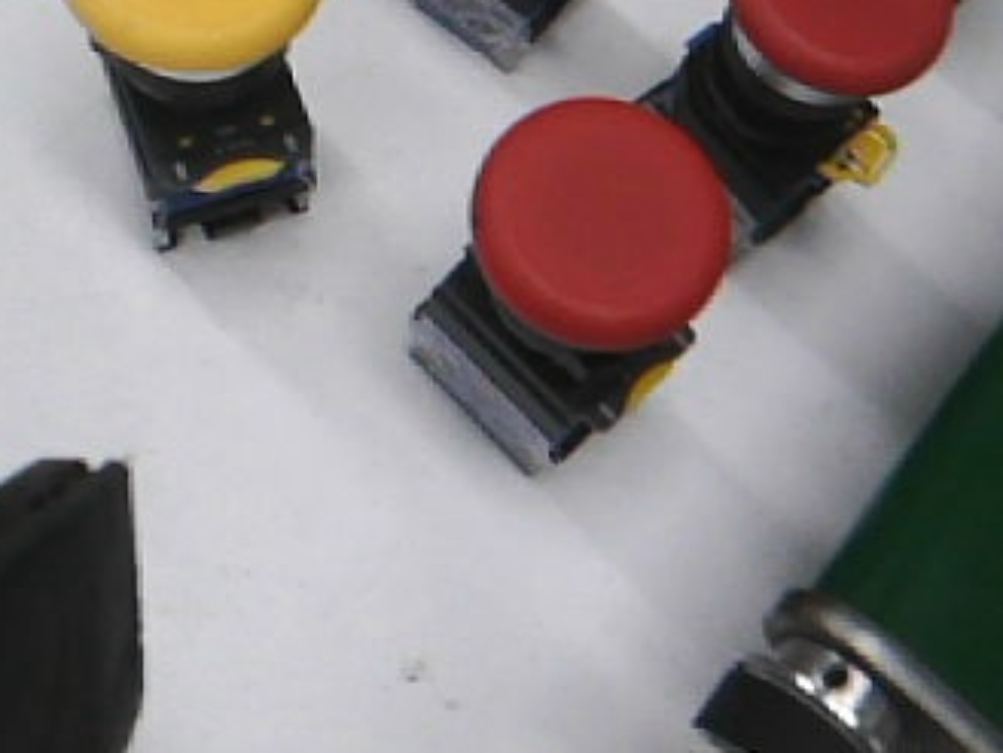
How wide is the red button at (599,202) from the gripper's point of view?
3.7 cm
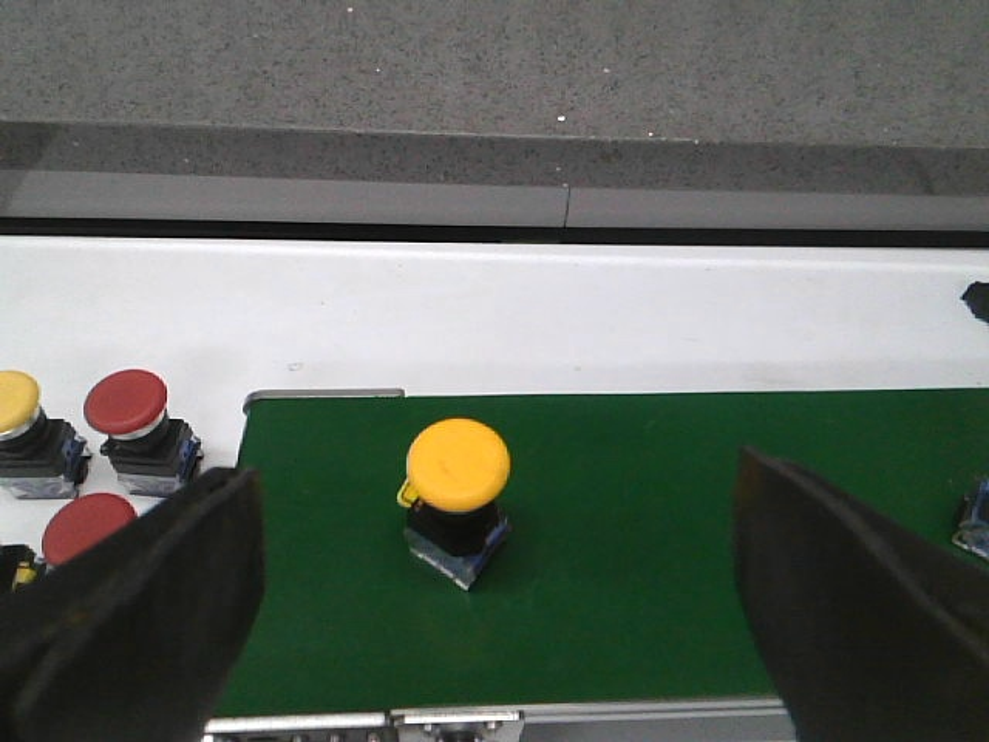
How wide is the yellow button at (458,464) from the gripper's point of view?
3.8 cm
